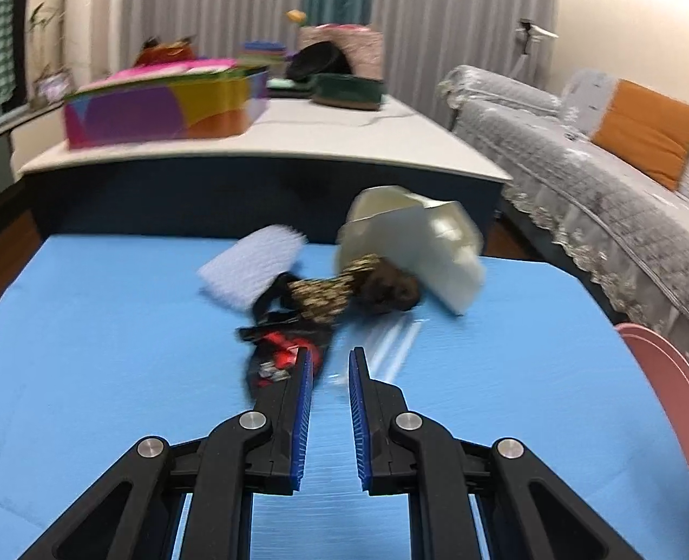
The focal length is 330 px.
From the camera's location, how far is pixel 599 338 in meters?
0.282

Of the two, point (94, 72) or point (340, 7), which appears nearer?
point (94, 72)

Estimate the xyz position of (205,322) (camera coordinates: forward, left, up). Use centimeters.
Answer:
(24.5, 10.9, -3.4)

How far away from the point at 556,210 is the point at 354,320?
0.879m

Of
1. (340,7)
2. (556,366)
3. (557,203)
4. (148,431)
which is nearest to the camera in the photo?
(148,431)

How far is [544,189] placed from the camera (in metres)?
0.885

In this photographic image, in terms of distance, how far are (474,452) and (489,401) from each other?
17.2 cm

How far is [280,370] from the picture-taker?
19.7 centimetres

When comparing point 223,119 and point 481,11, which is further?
point 481,11

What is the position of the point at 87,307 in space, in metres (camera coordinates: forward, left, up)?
(0.232, 0.228, -0.026)

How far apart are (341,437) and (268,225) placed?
222 millimetres

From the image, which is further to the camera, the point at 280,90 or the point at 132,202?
the point at 280,90

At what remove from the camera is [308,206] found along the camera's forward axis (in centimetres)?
32.2

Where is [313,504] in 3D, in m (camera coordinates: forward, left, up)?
(0.152, 0.016, -0.123)

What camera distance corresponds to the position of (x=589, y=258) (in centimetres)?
70.3

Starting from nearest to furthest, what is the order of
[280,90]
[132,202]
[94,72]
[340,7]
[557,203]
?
[132,202] < [280,90] < [557,203] < [94,72] < [340,7]

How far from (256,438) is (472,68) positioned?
185.9 cm

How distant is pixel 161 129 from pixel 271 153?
5.29 inches

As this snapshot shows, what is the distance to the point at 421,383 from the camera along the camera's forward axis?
0.227 metres

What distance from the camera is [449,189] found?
0.322 meters

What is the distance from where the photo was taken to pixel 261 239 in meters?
0.286

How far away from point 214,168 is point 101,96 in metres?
0.176

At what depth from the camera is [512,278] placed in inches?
13.71
